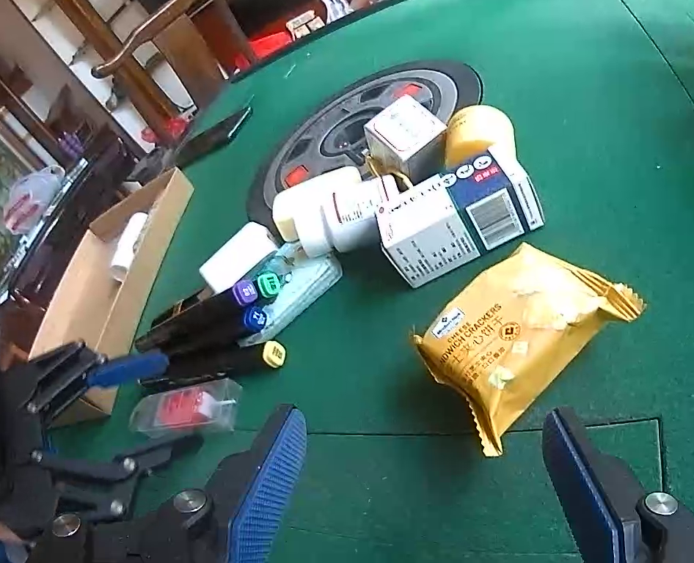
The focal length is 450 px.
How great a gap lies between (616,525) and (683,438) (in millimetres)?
92

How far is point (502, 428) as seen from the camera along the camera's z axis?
0.474ft

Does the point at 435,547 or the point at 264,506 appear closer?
the point at 264,506

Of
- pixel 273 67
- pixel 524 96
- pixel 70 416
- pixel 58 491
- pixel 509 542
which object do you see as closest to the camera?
pixel 509 542

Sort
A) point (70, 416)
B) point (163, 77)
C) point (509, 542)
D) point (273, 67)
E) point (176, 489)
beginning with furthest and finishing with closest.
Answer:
1. point (163, 77)
2. point (273, 67)
3. point (70, 416)
4. point (176, 489)
5. point (509, 542)

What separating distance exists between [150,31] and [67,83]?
8.380 ft

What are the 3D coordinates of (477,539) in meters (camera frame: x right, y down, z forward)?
(0.045, 0.095, 0.142)

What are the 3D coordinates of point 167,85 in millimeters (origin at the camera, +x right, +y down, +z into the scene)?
(-1255, -1317, 2707)

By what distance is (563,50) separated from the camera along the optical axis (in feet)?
0.994

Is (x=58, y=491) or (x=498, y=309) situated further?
(x=58, y=491)

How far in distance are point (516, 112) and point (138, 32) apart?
978mm

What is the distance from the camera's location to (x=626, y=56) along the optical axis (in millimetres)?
259

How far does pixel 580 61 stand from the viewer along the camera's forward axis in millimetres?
281

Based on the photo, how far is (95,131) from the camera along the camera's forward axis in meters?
3.015

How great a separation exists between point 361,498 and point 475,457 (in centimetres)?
5.4

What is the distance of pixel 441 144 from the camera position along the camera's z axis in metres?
0.244

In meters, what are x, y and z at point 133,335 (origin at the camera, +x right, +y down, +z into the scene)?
(-0.201, 0.047, 0.388)

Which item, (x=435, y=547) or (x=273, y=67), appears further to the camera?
(x=273, y=67)

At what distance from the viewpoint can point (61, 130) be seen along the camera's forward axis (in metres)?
2.904

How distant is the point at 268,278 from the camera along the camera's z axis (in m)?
0.258

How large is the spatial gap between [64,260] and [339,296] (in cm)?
175.5

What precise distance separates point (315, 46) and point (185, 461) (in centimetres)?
64.4

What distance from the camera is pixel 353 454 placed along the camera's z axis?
0.641 ft
